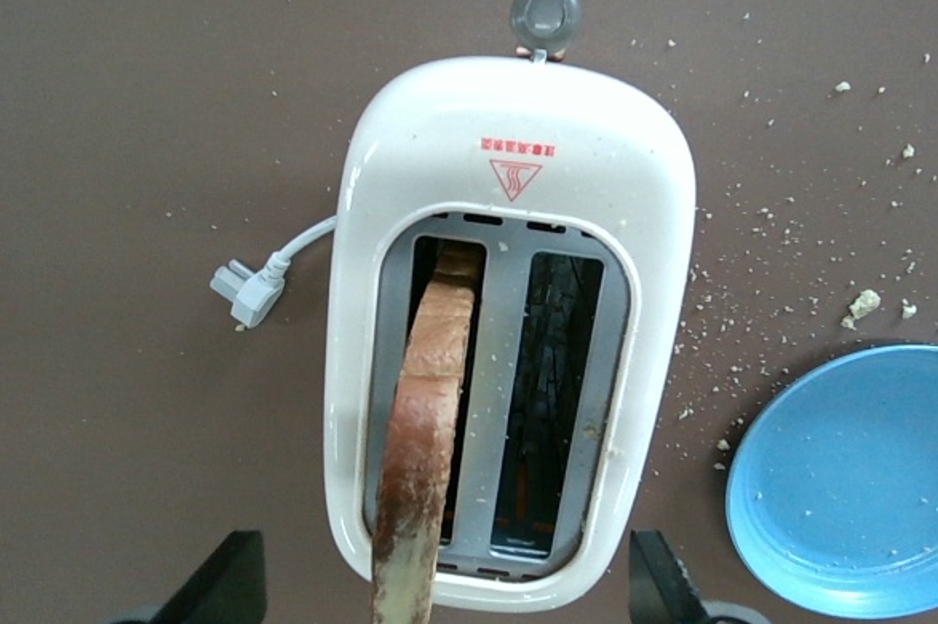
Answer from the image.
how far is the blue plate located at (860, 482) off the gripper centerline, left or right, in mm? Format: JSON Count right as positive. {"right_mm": 255}
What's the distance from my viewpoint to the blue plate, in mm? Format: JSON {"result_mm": 403}
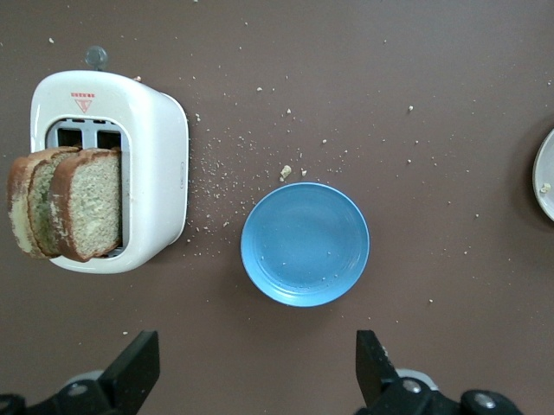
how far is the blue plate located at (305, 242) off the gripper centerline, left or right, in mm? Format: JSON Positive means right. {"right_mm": 49}
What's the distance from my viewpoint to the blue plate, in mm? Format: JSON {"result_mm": 532}
